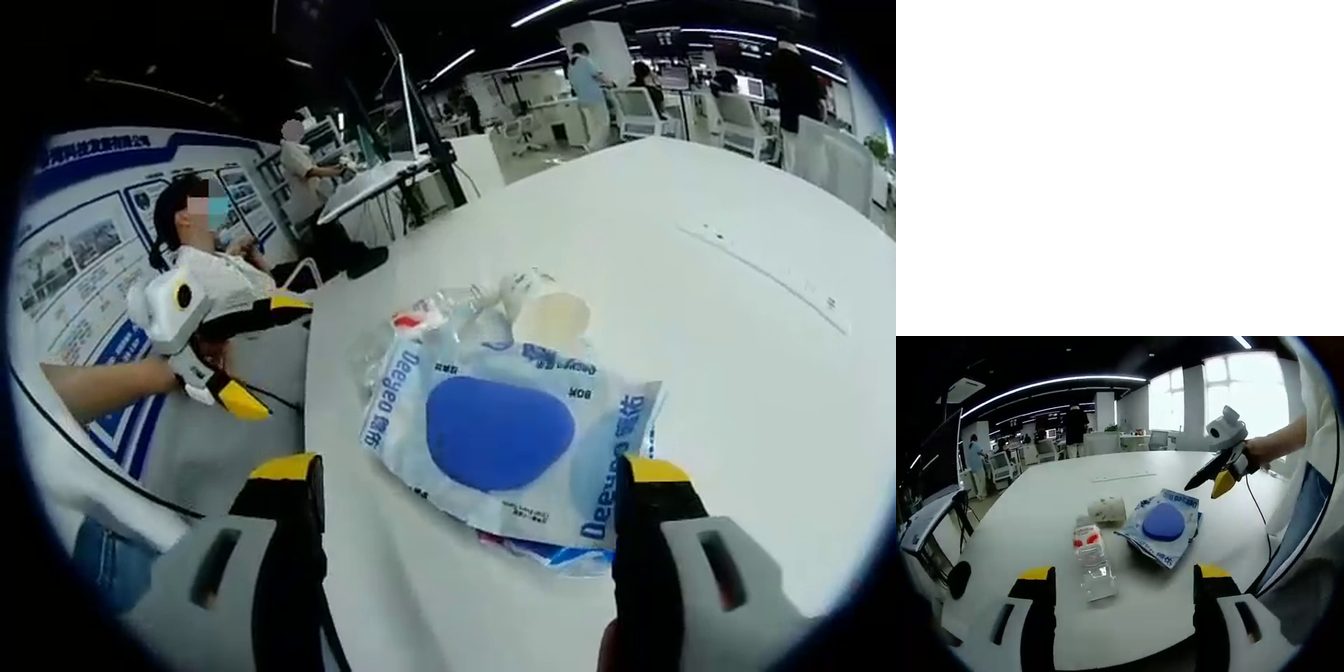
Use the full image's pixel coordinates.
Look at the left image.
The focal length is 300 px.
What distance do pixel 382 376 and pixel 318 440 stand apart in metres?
0.138

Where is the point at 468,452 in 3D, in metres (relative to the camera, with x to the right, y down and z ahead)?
(0.004, 0.083, 0.184)

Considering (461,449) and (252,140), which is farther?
(252,140)

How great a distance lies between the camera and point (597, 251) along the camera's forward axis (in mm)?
355

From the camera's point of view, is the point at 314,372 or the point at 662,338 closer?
the point at 662,338

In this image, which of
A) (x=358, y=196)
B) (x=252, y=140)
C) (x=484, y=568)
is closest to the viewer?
(x=484, y=568)

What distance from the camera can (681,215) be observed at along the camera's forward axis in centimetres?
34.4

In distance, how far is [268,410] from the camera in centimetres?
19.3

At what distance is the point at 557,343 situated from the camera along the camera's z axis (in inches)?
10.42

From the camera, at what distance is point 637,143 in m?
0.677

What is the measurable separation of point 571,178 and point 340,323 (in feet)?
1.873

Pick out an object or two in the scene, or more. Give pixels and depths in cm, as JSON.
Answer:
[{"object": "paper cup", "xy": [550, 317], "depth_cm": 24.1}, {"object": "blue wet-wipe pack", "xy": [506, 437], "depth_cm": 17.8}]

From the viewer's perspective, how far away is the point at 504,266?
1.321 feet

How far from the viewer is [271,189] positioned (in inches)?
140.75

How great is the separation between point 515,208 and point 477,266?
0.203 meters

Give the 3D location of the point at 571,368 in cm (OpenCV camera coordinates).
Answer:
(7.2, 2.7, 18.5)

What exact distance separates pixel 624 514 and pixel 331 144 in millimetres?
5092

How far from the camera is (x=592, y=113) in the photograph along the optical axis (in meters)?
2.532
